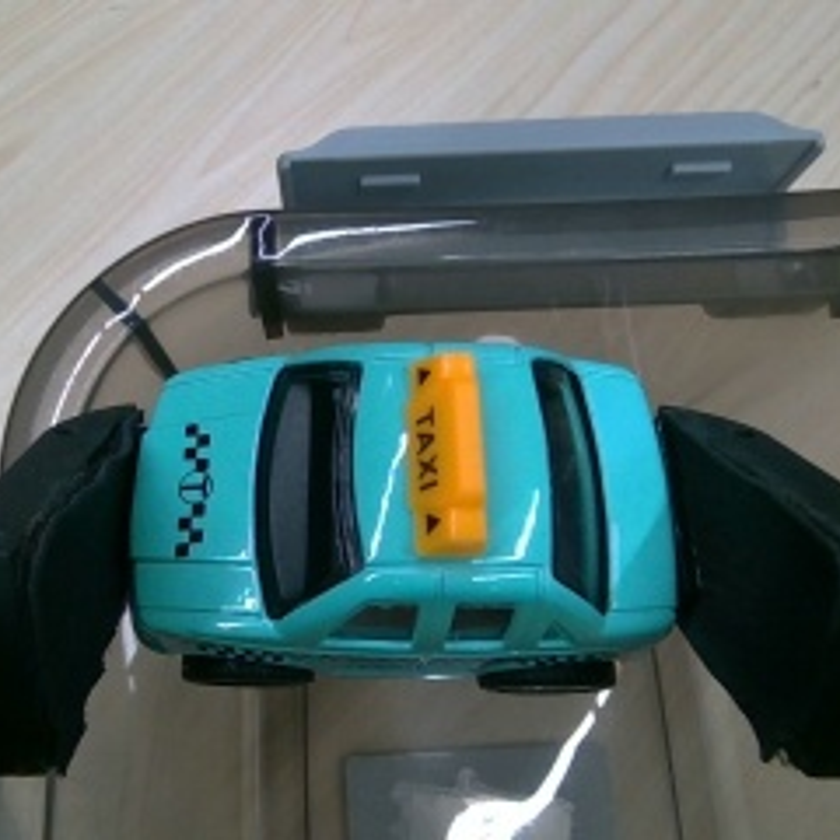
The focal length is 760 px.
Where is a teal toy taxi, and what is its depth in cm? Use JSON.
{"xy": [400, 516], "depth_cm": 8.0}
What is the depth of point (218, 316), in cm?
11.7
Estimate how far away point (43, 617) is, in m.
0.068
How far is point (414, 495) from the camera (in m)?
0.080
